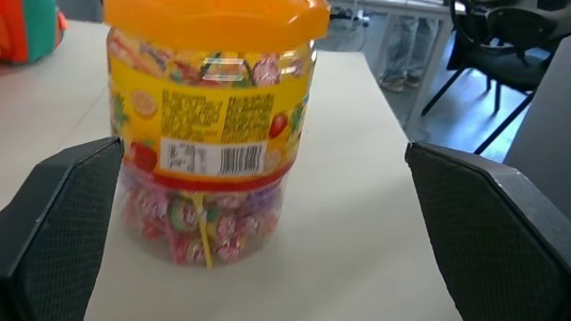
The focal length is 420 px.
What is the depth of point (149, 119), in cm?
24.7
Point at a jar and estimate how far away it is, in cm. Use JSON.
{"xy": [208, 102], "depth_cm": 23.1}
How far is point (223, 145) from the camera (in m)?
0.246
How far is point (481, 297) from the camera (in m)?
0.072
